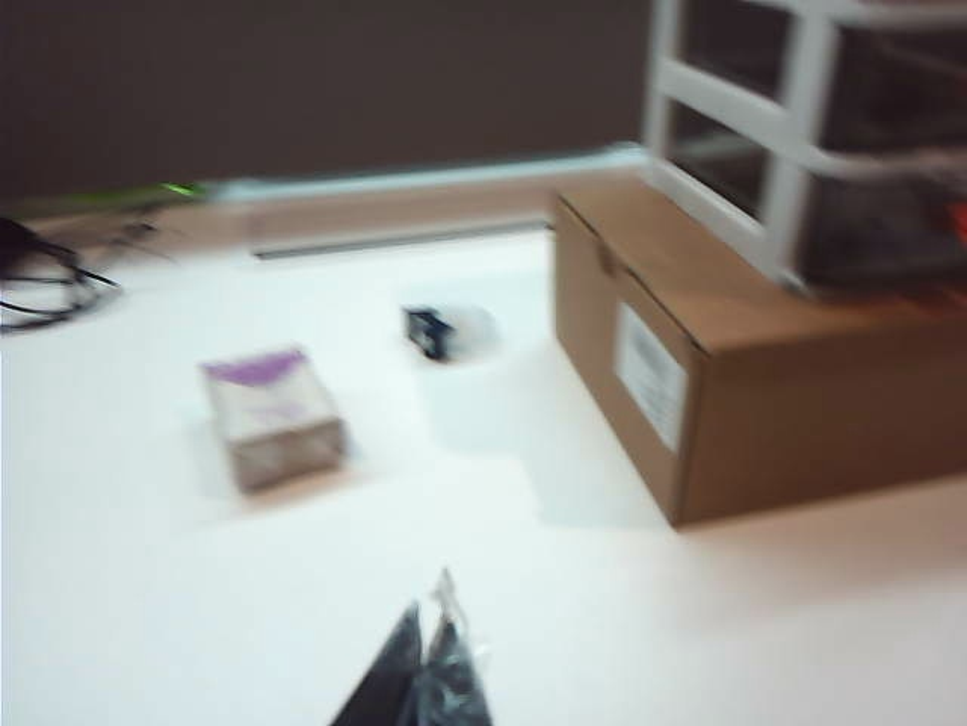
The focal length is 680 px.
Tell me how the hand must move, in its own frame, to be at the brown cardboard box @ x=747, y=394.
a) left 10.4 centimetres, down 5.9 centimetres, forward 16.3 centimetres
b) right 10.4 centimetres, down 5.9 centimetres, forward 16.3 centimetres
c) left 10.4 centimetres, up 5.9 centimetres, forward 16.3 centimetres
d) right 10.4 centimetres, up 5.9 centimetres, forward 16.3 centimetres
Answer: b) right 10.4 centimetres, down 5.9 centimetres, forward 16.3 centimetres
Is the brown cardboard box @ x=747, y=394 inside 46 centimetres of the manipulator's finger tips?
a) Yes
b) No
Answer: a) Yes
